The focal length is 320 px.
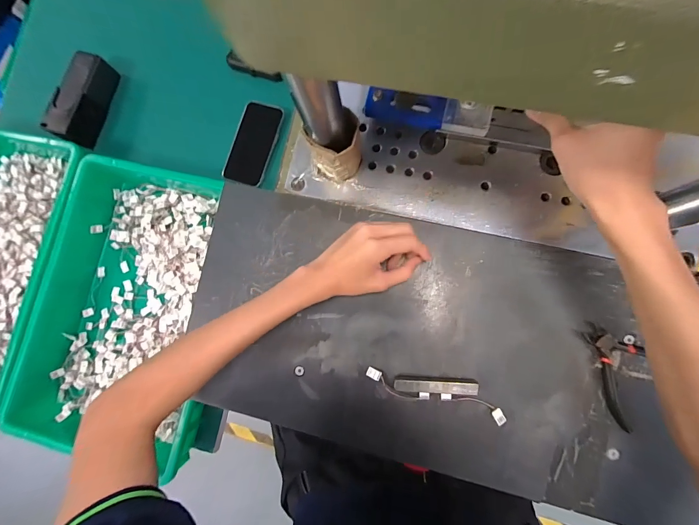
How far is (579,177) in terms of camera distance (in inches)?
11.07

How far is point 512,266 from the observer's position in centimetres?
40.8

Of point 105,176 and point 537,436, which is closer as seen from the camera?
point 537,436

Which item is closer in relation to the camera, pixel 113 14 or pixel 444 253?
pixel 444 253

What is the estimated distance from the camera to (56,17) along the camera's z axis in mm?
668

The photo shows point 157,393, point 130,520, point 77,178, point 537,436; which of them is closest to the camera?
point 130,520

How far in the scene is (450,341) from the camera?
409mm

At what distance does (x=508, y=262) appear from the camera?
409 mm

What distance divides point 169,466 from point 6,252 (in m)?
0.448

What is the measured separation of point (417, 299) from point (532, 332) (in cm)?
14.5

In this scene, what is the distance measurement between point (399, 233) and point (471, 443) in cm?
26.9

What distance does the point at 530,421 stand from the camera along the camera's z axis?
1.271 ft

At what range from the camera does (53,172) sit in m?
0.593

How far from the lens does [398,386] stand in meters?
0.393

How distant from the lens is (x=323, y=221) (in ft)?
1.441

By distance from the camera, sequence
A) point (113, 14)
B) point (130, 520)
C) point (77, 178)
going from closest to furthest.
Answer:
point (130, 520) < point (77, 178) < point (113, 14)

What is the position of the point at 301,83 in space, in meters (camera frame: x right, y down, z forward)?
(-0.040, -0.150, 0.271)

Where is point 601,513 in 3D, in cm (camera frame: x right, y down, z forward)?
(29.5, 29.3, 37.9)

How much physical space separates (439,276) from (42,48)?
894mm

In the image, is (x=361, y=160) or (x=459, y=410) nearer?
(x=459, y=410)

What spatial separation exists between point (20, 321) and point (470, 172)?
68.9 centimetres

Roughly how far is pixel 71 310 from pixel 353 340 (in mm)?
486

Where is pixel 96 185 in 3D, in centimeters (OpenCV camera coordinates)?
(-41.8, -12.8, 53.5)
